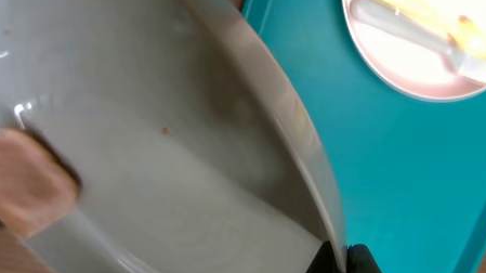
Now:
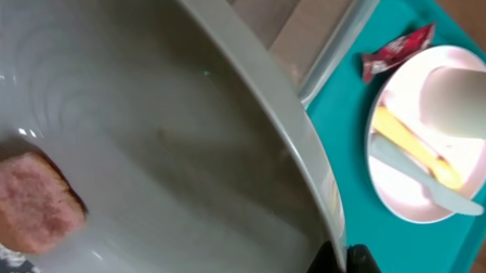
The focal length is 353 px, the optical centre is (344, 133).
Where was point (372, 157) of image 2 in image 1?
[363, 24]
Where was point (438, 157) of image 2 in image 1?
[461, 18]
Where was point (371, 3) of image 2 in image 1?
out of view
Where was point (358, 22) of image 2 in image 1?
out of view
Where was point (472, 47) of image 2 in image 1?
out of view
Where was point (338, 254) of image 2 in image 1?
on the gripper
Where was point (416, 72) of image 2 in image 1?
out of view
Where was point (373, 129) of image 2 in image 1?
out of view
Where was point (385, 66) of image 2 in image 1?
out of view
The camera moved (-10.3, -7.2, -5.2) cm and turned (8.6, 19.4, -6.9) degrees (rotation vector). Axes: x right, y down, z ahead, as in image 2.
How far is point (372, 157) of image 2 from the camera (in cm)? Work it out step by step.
Match in image 1: (363, 24)
Lens distortion: small
Corrected for the turn = (363, 24) rotated by (-8.6, -19.4, 6.9) degrees = (252, 73)
Shift in x = 252 − 372 = -120 px
Pixels from centre = 252 − 344 = -92 px
Depth = (focal length × move right − pixels from centre × move ahead) ÷ shift = (353 × (-10.3) − (-92) × (-5.2)) ÷ (-120) = (-3635.9 − 478.4) ÷ (-120) = -4114.3 ÷ (-120) = 34.3 cm
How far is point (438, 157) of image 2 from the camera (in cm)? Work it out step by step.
Match in image 1: (461, 18)
Lens distortion: small
Corrected for the turn = (461, 18) rotated by (-8.6, -19.4, 6.9) degrees = (344, 86)
Shift in x = 344 − 438 = -94 px
Pixels from centre = 344 − 344 = 0 px
Depth = (focal length × move right − pixels from centre × move ahead) ÷ shift = (353 × (-10.3) − 0 × (-5.2)) ÷ (-94) = (-3635.9 − 0) ÷ (-94) = -3635.9 ÷ (-94) = 38.7 cm
